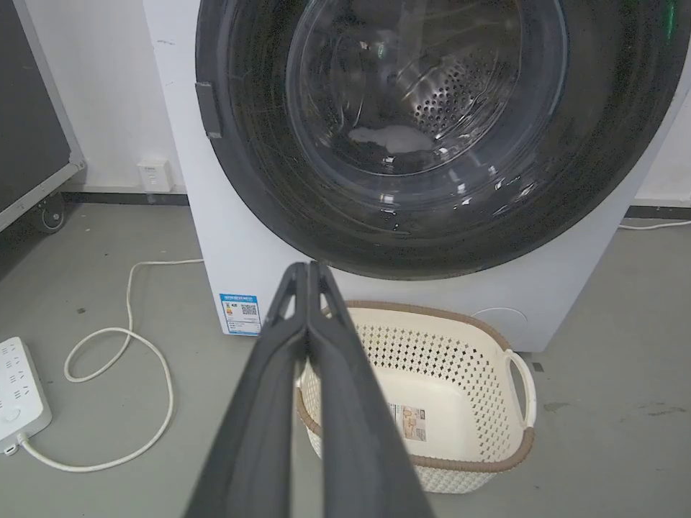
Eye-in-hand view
Comparing the surface at (59, 214) with the surface at (358, 167), the nearer to the camera is the surface at (358, 167).
Comparing the surface at (39, 225) with the surface at (545, 402), the nearer to the camera is the surface at (545, 402).
Comparing the surface at (445, 37) with the surface at (372, 245), the nearer to the camera is the surface at (445, 37).
The distance separating the surface at (52, 474) and the surface at (358, 167) is roughly 67 cm.
The surface at (52, 474) appears at a camera distance of 50 cm.
The distance separating the surface at (445, 37) and the surface at (59, 214) is roughly 119 cm.
